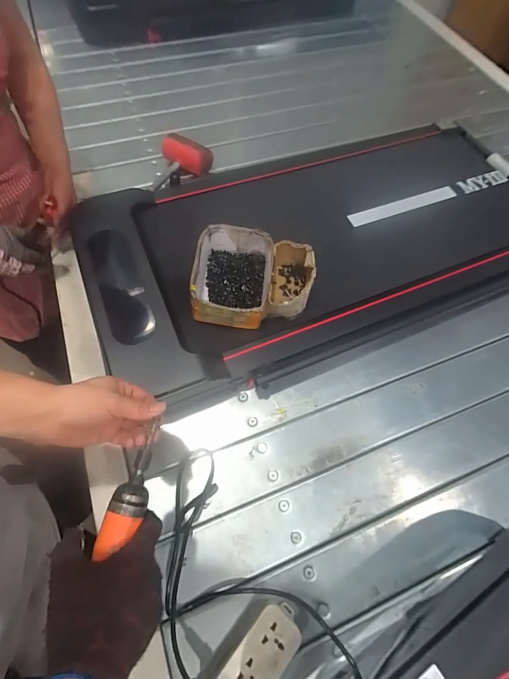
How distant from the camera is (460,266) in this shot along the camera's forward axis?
0.757 m

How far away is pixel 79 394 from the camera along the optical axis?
379 millimetres

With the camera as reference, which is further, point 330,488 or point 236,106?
point 236,106

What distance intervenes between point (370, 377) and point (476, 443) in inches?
8.88

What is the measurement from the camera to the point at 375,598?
0.536 m

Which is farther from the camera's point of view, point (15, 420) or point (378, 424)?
point (378, 424)

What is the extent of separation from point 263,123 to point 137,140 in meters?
0.423

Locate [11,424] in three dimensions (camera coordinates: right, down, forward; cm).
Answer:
(-25.2, 8.8, 35.4)

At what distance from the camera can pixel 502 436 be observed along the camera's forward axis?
25.90 inches

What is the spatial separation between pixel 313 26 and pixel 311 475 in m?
2.003

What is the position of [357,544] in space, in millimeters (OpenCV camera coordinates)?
(168, 336, 567)

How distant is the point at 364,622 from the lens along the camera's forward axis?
0.521 metres

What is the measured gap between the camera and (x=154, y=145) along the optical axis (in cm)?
101.3

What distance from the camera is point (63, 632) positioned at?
287 millimetres

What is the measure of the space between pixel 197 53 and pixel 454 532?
168.4cm

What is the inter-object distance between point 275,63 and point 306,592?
1727 mm

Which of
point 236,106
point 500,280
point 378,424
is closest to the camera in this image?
point 378,424

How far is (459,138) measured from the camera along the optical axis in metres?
1.010

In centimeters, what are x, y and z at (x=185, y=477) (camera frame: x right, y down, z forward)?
(-12.0, 23.9, 59.5)

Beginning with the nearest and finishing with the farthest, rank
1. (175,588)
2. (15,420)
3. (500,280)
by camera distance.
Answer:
1. (15,420)
2. (175,588)
3. (500,280)

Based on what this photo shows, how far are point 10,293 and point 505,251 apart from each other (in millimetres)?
1154

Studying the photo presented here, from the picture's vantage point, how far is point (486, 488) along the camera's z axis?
66.2 cm

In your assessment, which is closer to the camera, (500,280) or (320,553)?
(320,553)
